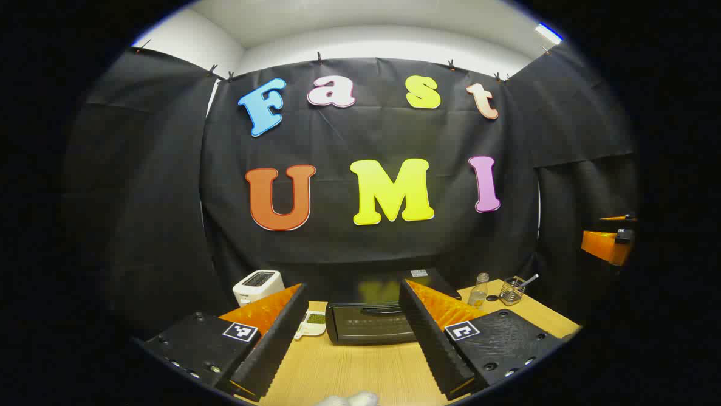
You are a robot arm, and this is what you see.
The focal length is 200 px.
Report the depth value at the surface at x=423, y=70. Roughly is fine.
86 cm.
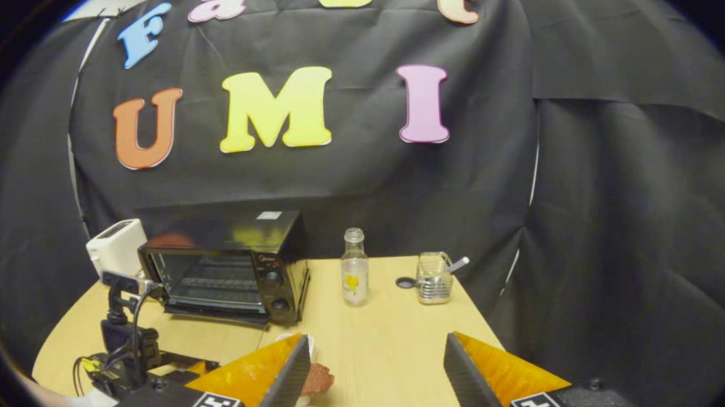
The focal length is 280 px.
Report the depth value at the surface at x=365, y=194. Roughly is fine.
85 cm.
